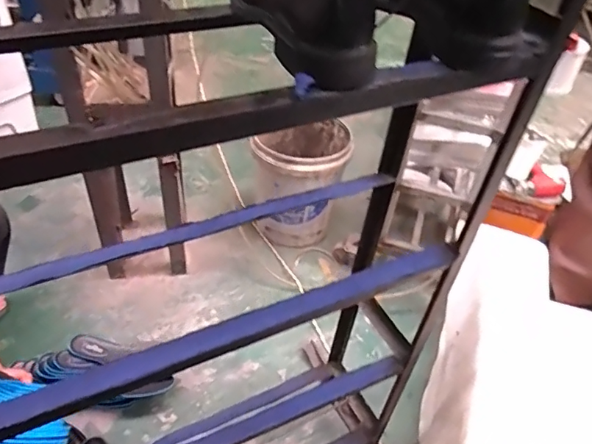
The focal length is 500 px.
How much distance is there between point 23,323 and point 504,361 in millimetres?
1220

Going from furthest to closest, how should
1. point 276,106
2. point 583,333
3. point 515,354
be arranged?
point 583,333
point 515,354
point 276,106

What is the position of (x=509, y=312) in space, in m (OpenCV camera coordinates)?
(0.486, 0.207, 1.128)

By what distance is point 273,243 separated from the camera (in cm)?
161.8

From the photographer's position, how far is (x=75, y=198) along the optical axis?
1.66m

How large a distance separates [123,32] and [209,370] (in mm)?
996

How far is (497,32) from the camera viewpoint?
0.43 meters

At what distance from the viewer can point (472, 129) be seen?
1.21m

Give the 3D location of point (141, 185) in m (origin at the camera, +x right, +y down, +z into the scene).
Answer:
(-0.566, -0.133, 1.817)

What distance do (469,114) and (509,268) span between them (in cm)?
39.4

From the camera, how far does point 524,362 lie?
1023mm

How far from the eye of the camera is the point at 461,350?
111.9 centimetres

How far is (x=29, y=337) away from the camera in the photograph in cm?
134.3

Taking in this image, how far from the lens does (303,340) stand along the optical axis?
1.36 metres

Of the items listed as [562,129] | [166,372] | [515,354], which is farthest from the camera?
[562,129]

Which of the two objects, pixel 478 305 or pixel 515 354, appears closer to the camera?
pixel 515 354

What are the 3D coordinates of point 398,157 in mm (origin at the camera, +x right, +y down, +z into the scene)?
(163, -103, 791)

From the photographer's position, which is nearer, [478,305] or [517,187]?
[478,305]

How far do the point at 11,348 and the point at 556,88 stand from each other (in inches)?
57.41

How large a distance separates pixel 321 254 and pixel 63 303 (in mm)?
784

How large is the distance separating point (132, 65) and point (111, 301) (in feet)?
2.25

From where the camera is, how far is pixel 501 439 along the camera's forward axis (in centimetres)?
88.0

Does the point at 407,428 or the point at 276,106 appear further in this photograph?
the point at 407,428
